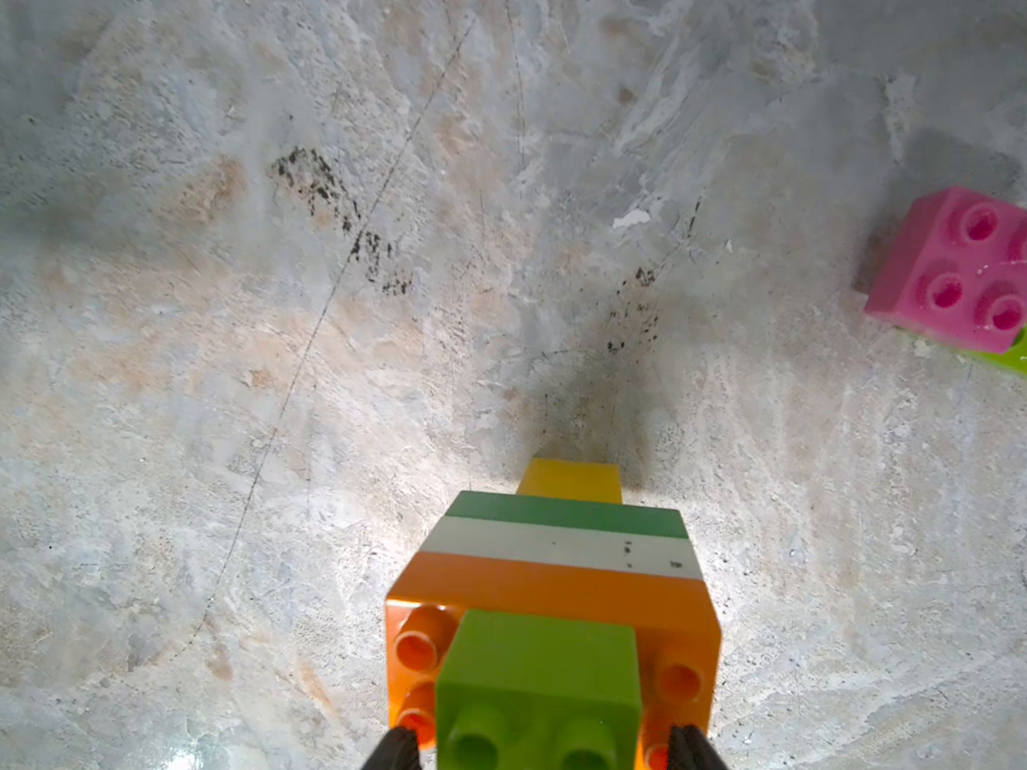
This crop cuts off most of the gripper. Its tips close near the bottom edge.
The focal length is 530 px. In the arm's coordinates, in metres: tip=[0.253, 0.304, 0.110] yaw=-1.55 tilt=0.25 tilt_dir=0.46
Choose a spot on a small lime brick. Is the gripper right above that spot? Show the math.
Small lime brick: pixel (534, 716)
Spot straight below the gripper: (539, 756)
Error right in the image ≈ 0.000 m
Error up in the image ≈ 0.017 m
Image right, in the arm's axes = (cos(yaw), sin(yaw)) = (cos(-1.55), sin(-1.55)) = (0.021, -1.000)
Image up, in the arm's axes = (-sin(yaw), cos(yaw)) = (1.000, 0.021)
Move = error right × image right + error up × image up = 0.000 × (0.021, -1.000) + 0.017 × (1.000, 0.021) = (0.017, 0.000) m
Target = tip + move = (0.253, 0.304) + (0.017, 0.000) = (0.270, 0.304) m
Distance to move = √(0.017² + 0.000²) = 0.017 m
Lined up (within 0.02 m)? 0.017 < 0.02, so yes
